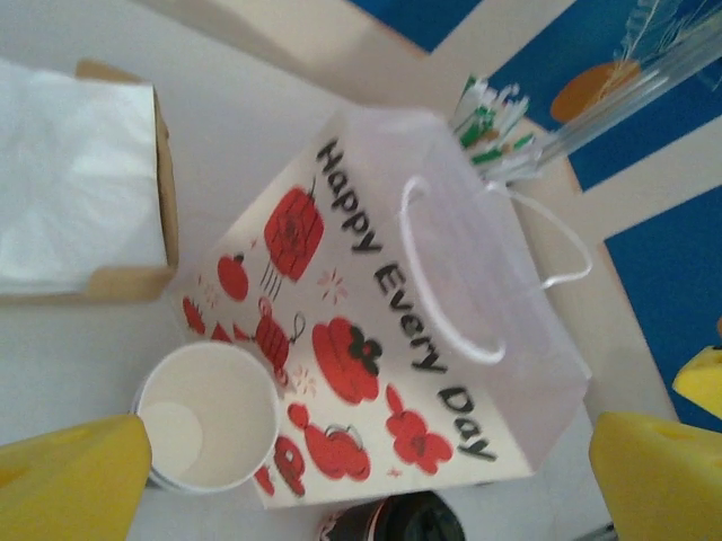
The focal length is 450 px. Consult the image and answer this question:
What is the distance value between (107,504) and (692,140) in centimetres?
97.0

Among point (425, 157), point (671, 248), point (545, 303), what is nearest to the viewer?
point (545, 303)

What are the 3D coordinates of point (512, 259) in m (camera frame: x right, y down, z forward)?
(0.104, -0.007, 0.306)

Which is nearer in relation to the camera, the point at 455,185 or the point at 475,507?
the point at 455,185

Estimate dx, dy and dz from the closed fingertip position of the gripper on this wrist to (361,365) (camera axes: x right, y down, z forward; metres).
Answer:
(-0.002, 0.021, 0.166)

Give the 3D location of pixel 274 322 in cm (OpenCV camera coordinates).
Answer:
(-6.0, 3.7, 30.6)

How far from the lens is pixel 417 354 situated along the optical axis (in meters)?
0.230

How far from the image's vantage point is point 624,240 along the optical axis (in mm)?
828

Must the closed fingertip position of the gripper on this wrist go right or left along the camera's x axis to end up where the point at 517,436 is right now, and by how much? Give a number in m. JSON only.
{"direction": "right", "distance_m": 0.073}

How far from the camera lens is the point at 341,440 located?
29.0 cm

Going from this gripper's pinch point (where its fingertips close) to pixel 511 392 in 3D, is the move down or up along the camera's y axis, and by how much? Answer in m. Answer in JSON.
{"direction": "down", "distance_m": 0.030}

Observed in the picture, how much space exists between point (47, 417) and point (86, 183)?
193mm

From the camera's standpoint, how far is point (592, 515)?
2.203 feet

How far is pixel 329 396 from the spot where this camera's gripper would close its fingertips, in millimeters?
198

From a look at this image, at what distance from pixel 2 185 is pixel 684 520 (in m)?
0.437

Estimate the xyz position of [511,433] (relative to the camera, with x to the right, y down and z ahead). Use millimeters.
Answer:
(71, 77, 209)

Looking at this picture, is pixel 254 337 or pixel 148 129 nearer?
pixel 254 337

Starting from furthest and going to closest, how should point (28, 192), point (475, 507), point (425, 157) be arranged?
point (475, 507)
point (28, 192)
point (425, 157)

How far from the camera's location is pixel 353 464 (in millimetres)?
289

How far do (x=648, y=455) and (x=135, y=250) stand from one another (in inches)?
15.52

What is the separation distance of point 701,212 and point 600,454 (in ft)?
2.780

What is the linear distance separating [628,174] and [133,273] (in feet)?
2.861

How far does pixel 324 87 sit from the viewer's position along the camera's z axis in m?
0.738

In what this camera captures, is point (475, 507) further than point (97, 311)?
Yes

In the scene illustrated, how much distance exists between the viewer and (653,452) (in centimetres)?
7.4

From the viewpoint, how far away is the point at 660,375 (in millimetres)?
746

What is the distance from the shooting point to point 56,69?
438mm
